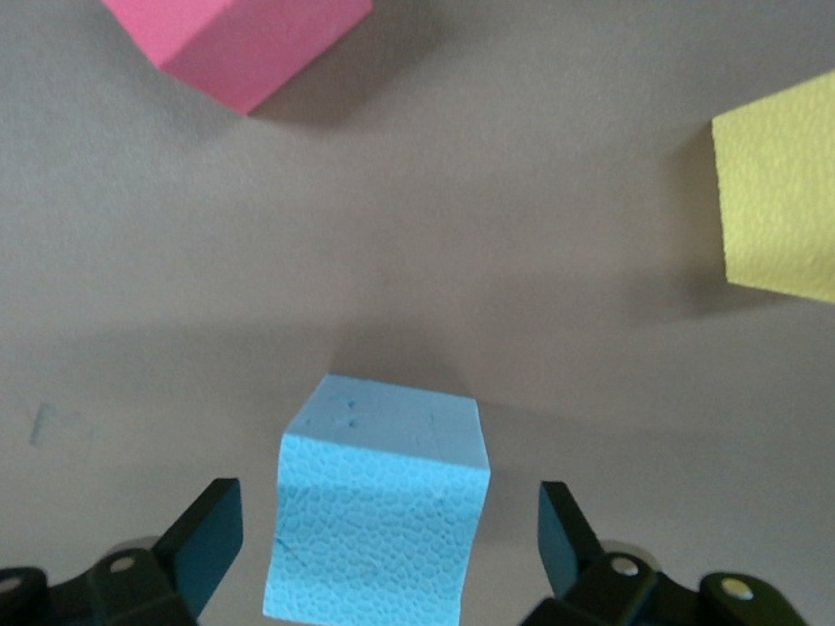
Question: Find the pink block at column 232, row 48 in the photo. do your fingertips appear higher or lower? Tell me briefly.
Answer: The fingertips are lower in the photo.

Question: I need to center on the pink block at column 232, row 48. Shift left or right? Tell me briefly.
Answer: I'd say left.

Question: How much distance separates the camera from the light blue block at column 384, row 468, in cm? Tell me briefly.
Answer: It's about 13.4 centimetres away.

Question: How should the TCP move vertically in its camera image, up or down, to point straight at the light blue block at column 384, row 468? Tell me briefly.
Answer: Up, toward the light blue block at column 384, row 468.

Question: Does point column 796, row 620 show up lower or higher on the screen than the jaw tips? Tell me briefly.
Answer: In the picture, point column 796, row 620 appears lower than the jaw tips.

